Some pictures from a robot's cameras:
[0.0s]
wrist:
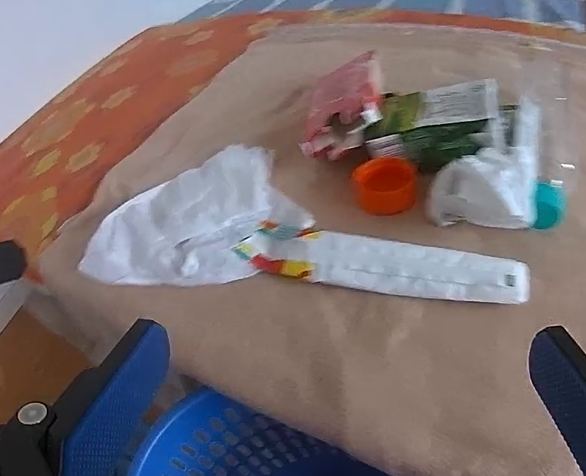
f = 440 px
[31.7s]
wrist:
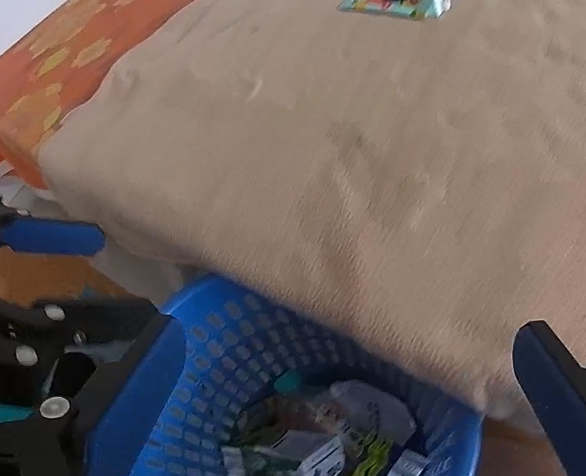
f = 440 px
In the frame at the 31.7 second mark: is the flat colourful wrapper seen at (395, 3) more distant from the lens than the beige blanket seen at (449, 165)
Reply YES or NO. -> YES
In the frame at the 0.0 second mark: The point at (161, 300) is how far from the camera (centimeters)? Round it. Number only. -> 34
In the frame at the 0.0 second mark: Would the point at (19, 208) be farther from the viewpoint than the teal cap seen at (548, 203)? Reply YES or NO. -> YES
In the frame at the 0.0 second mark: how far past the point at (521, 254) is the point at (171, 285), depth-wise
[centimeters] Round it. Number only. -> 7
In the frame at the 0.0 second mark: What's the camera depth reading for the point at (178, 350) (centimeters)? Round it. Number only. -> 31
